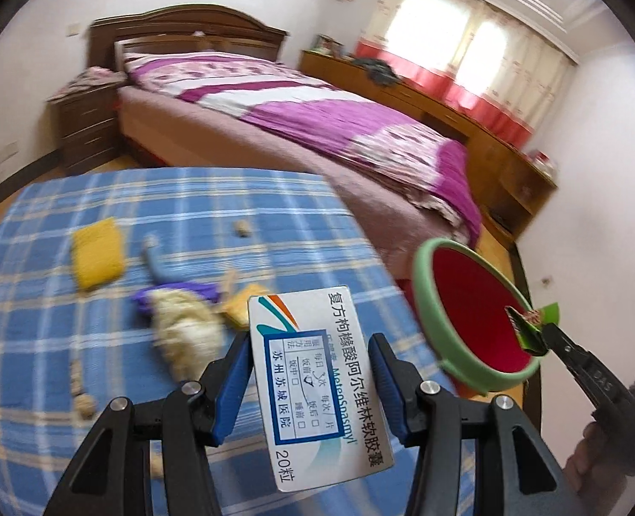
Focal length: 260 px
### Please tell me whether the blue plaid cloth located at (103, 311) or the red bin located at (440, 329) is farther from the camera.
Probably the red bin.

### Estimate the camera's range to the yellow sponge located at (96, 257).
That's 188 millimeters.

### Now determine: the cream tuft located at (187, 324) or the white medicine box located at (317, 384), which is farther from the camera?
The cream tuft is more distant.

